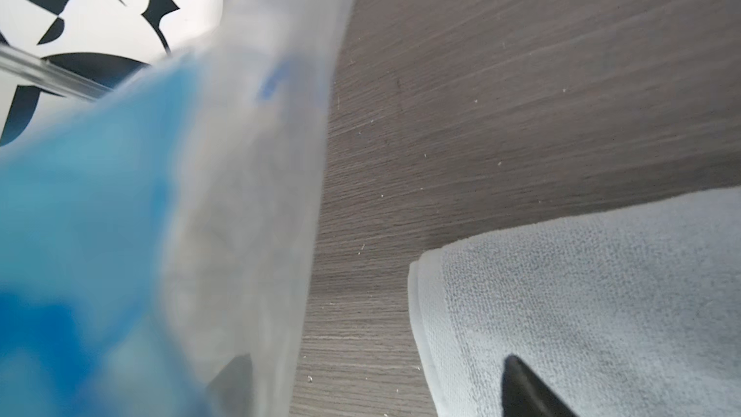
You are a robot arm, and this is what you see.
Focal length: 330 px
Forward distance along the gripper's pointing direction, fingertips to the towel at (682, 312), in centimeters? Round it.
3 cm more.
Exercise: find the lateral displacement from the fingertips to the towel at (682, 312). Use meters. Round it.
That's 0.12 m right.
